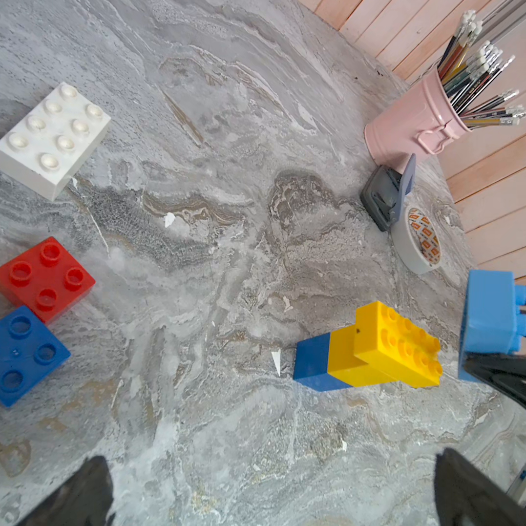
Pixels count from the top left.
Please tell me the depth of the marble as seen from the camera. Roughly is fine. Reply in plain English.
9 inches from the camera.
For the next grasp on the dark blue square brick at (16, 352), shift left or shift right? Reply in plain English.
Left, no doubt.
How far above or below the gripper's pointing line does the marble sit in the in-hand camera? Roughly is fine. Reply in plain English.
5 inches down in the wrist view.
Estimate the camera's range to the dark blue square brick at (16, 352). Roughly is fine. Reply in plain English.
The camera is 6 inches from the dark blue square brick at (16, 352).
